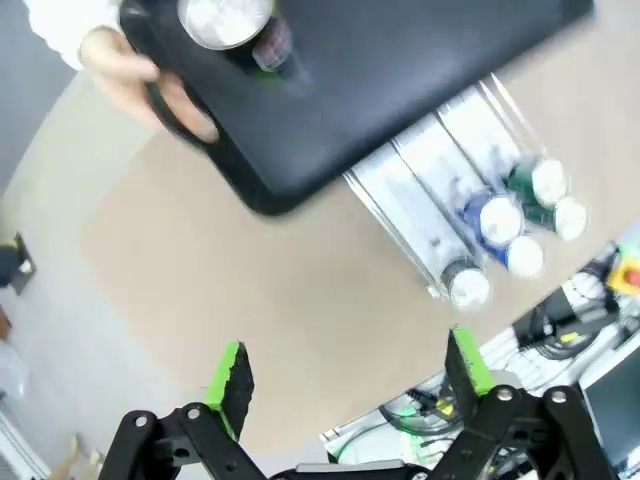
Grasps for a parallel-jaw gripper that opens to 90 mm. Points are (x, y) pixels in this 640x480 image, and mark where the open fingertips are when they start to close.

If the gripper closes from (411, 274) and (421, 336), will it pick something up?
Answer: No

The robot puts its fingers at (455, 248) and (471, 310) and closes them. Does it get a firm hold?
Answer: Yes

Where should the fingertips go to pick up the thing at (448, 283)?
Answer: [[440, 298], [485, 263]]

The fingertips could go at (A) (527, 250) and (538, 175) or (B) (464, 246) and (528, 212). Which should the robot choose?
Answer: B

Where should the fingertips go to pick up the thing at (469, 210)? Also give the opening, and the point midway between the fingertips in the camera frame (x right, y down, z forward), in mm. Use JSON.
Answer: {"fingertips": [[477, 254], [529, 214]], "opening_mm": 80, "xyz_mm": [215, -12, 384]}

